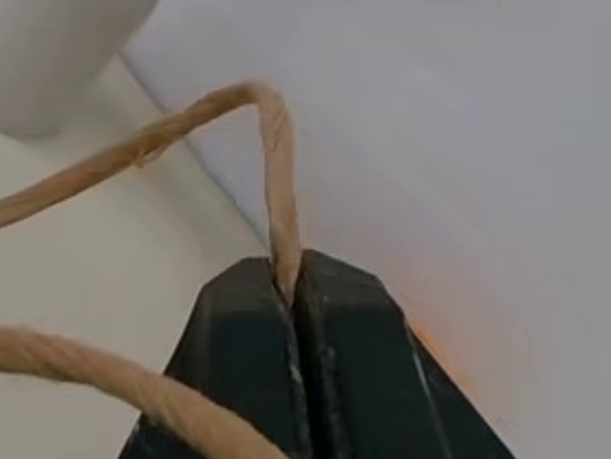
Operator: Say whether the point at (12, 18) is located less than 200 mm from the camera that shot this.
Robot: nope
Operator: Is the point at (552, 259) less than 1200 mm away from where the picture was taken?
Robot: yep
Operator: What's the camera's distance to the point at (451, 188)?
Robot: 532 mm
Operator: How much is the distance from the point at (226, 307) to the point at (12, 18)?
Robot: 387 mm
